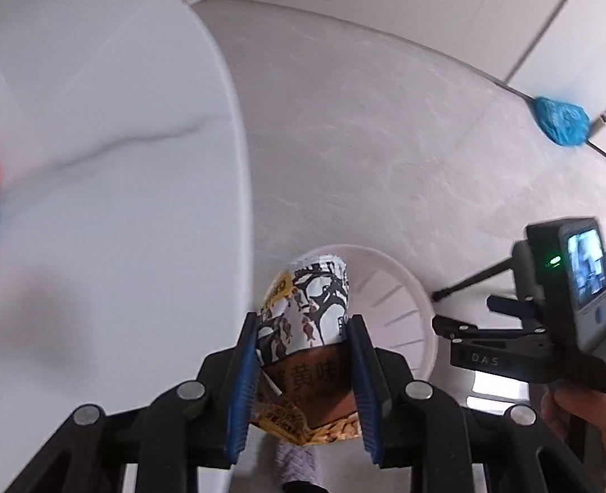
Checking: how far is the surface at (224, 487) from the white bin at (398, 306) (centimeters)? approximately 45.9 centimeters
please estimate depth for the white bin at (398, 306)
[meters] approximately 0.579 meters
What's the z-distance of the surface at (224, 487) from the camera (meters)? approximately 0.179 meters
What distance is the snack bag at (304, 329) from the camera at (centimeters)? approximately 11.7 centimeters
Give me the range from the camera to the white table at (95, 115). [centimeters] approximately 27.9 centimeters
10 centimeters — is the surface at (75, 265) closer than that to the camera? no
